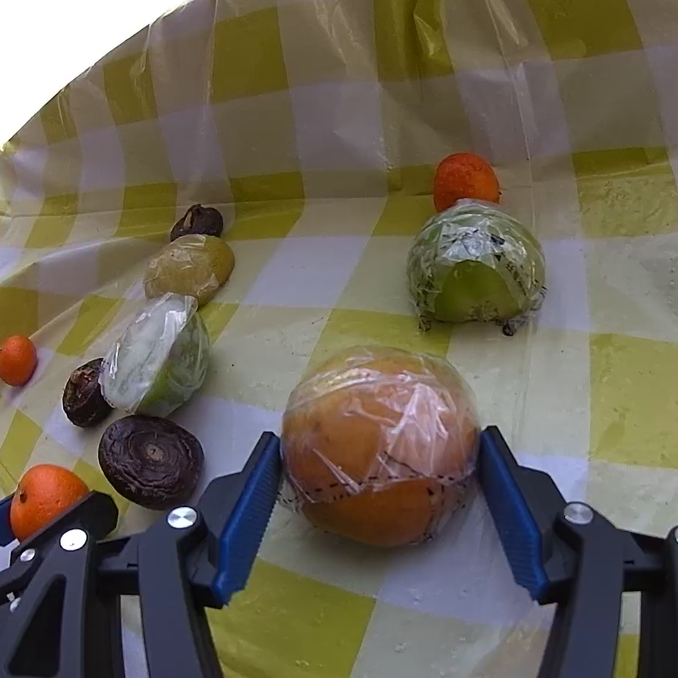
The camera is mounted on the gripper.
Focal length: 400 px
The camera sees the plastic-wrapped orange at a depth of 9.6 cm.
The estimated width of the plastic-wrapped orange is 5.5 cm.
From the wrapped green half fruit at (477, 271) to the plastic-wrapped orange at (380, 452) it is 7.7 cm.
